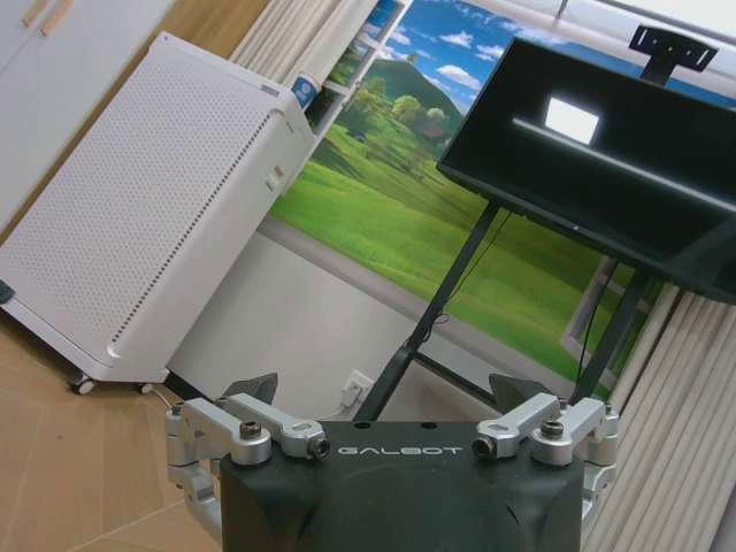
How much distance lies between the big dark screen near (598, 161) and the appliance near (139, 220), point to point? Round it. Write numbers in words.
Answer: One hundred forty-one centimetres.
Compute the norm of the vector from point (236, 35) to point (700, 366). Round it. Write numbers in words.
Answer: Two hundred three centimetres.
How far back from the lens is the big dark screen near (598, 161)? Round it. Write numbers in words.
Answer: One hundred forty centimetres.
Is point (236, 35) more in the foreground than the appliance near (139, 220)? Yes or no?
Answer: No.
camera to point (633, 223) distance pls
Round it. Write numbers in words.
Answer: One hundred thirty-four centimetres.
